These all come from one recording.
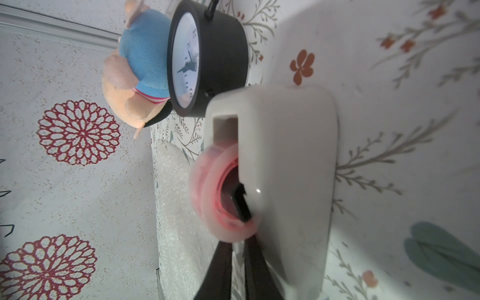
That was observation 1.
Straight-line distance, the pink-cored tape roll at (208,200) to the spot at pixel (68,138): 58.9 cm.
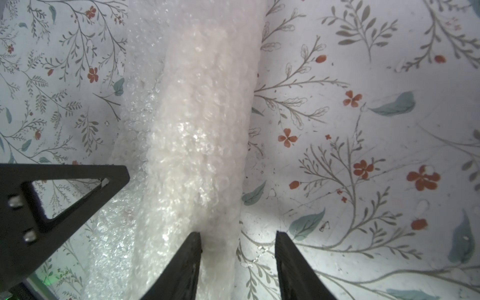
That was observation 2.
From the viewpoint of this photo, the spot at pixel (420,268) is 11.3 cm away.
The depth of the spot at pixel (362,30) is 12.9 cm.
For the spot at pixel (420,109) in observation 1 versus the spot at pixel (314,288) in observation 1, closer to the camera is the spot at pixel (420,109) in observation 1.
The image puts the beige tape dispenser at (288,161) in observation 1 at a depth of 7.0 cm.
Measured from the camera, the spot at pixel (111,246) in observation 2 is 17.9 cm away.
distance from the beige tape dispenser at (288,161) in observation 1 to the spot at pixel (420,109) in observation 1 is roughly 5.1 cm
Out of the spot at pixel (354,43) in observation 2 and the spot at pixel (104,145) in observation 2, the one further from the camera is the spot at pixel (104,145) in observation 2.
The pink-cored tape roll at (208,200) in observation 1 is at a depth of 7.4 cm.
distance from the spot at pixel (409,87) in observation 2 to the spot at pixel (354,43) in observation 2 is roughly 4.9 cm
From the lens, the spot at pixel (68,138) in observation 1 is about 45.4 cm away.
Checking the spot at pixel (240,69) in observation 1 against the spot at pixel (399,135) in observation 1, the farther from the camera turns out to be the spot at pixel (240,69) in observation 1.
